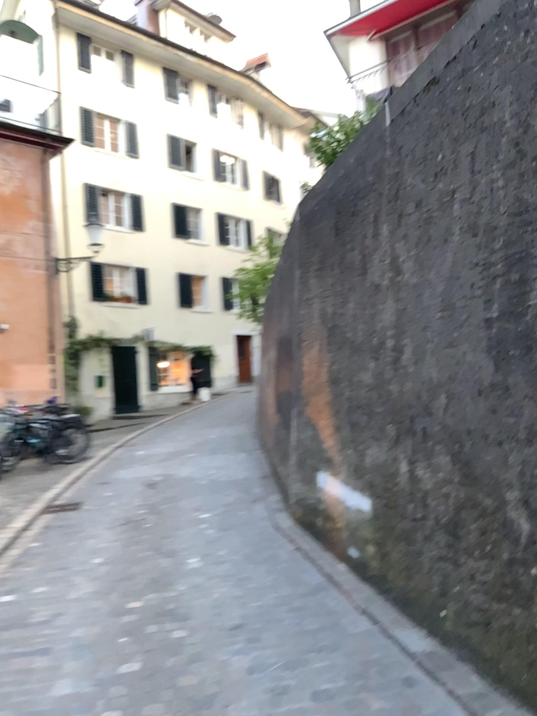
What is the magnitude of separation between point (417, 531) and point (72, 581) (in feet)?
7.67

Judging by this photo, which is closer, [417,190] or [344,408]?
[417,190]

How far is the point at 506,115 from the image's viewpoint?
8.23 feet

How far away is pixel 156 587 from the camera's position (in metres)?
3.81

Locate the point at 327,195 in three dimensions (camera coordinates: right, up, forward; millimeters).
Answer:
(458, 1180, 4594)

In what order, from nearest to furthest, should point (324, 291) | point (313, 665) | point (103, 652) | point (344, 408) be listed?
point (313, 665), point (103, 652), point (344, 408), point (324, 291)

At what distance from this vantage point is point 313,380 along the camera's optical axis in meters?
4.62

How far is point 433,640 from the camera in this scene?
2797 mm

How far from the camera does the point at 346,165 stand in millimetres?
4227

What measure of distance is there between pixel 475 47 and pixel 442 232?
2.76 feet

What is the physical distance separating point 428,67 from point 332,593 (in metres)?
3.00

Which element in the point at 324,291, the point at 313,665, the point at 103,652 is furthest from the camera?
the point at 324,291

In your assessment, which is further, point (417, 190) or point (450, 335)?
point (417, 190)

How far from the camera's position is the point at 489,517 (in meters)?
2.45

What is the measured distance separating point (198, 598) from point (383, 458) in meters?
1.39

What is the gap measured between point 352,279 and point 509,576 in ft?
7.08

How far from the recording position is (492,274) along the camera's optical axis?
255 cm

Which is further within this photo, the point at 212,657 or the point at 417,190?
the point at 417,190

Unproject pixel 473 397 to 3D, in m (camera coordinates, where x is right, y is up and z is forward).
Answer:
(0.90, -0.20, 2.62)

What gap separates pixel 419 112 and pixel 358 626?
2738 millimetres

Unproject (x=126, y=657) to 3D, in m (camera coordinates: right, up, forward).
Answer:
(-0.68, -1.48, 2.90)

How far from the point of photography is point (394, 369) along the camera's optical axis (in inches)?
132

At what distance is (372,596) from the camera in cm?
340
